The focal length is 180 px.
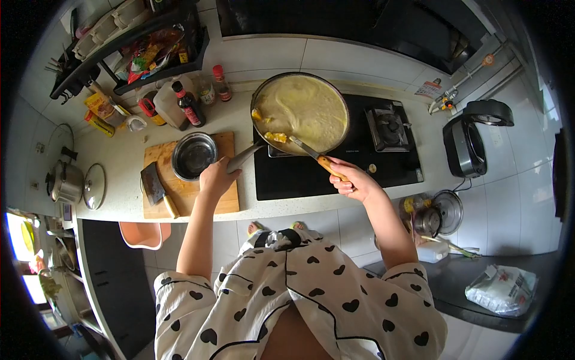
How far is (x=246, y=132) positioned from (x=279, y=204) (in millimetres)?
294

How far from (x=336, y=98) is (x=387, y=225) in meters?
0.428

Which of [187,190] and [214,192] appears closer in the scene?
[214,192]

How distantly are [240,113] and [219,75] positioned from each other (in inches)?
7.54

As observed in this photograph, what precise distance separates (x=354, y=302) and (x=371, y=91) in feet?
2.828

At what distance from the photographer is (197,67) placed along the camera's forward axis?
14.92 inches

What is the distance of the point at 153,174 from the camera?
577 mm

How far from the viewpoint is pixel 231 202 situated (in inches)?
23.78

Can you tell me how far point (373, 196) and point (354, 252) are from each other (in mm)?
1132

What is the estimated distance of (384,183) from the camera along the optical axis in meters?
0.681

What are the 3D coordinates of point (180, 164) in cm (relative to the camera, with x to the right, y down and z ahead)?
(-37.0, -3.7, 59.0)

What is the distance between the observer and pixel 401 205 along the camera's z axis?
4.491ft

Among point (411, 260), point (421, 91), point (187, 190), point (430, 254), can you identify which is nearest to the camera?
point (411, 260)

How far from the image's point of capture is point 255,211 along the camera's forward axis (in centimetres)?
61.3

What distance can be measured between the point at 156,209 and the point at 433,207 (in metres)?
1.638

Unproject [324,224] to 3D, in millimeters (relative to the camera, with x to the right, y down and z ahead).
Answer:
(305, 364, 1315)

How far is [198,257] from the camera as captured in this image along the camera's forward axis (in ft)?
1.019

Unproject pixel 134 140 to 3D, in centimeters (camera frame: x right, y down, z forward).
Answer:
(-65.5, -15.4, 60.3)

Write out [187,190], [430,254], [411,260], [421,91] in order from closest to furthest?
[411,260] < [187,190] < [421,91] < [430,254]

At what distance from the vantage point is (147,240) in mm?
675

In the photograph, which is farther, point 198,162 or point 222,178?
point 198,162

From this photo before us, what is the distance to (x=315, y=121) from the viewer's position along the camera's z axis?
1.775 ft

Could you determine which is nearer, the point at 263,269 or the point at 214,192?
the point at 263,269
